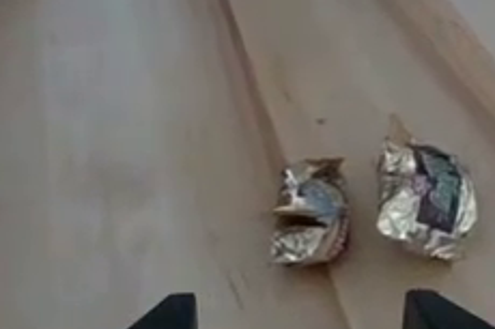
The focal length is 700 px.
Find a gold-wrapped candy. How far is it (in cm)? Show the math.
Pixel: (313, 207)
Opposite edges: (309, 160), (309, 263)
Size in pixels = 263 - 160 = 103 px
Physical size ≈ 3.5 cm
Distance = focal length × physical size / size in pixels = 700 × 3.5 / 103 = 23.8 cm
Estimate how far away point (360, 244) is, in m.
0.235
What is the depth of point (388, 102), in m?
0.275
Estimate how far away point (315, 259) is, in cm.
22.5
